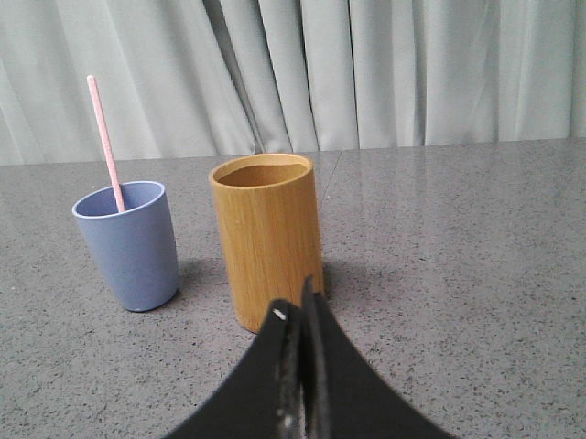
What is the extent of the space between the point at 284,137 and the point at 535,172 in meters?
0.40

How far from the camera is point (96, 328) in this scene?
40.6 centimetres

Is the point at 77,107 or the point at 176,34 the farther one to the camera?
the point at 77,107

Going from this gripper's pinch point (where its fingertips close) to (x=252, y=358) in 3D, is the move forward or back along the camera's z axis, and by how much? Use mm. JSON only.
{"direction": "back", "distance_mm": 33}

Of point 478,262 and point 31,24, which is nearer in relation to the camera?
point 478,262

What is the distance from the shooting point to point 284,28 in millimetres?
724

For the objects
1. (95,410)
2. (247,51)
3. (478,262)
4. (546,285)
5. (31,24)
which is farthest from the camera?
(31,24)

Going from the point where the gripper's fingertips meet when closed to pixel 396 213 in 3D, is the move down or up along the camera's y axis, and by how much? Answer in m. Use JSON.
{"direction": "up", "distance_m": 0.026}

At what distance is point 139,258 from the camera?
38.9cm

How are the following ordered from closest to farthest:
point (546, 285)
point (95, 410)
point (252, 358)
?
point (252, 358), point (95, 410), point (546, 285)

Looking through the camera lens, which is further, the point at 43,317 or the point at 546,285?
the point at 43,317

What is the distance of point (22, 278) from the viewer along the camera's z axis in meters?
0.51

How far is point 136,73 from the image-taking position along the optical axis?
0.81 m

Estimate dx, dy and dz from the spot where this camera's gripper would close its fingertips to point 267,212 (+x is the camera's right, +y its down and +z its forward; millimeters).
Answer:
(-19, -29, 205)

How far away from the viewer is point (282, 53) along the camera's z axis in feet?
2.42

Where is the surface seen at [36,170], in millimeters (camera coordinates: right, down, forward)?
(-504, -76, 903)

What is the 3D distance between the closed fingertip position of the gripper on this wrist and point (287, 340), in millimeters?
27

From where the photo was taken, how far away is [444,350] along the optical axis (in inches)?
13.02

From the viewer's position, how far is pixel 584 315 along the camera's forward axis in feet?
1.14

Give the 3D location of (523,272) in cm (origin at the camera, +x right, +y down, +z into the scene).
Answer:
(20.8, 5.6, 40.6)

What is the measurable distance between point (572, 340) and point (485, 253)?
0.13m

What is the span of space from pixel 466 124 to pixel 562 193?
0.772 ft

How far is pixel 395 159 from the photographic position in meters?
0.71

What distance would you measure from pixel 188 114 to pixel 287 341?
0.79 m

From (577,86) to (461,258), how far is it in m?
0.42

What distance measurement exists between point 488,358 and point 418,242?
0.554 feet

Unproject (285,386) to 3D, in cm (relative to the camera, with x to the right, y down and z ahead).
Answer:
(-0.1, 3.0, 7.6)
